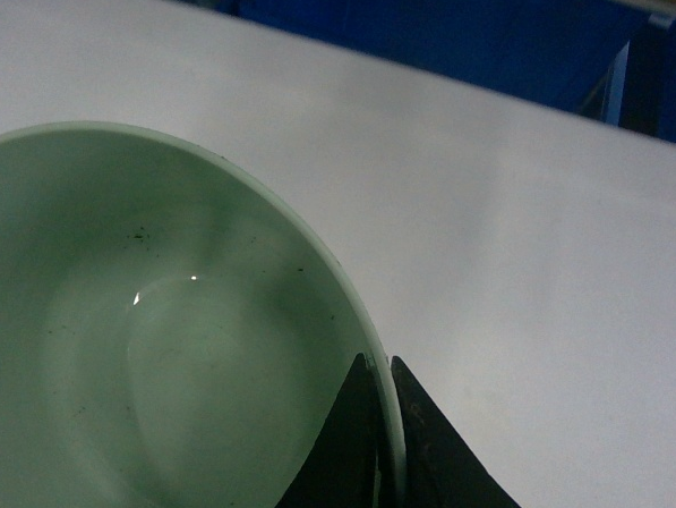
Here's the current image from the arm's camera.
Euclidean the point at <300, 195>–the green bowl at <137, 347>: 141 millimeters
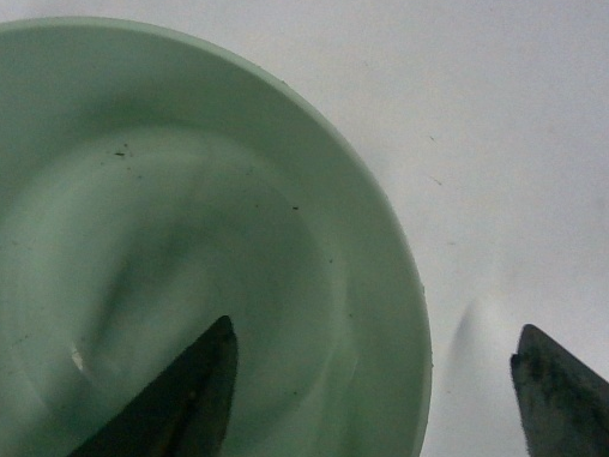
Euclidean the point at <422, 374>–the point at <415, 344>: 6 millimeters
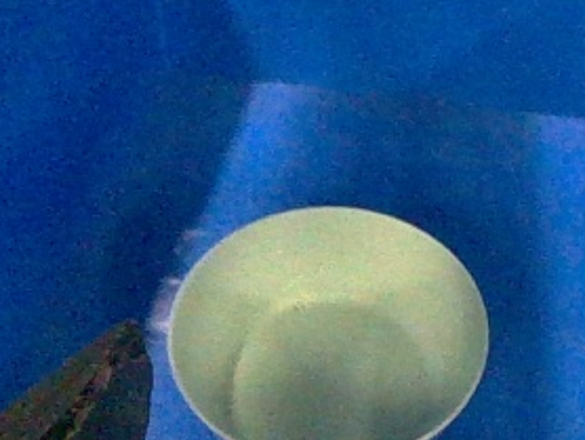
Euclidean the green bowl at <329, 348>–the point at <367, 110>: 172 millimeters
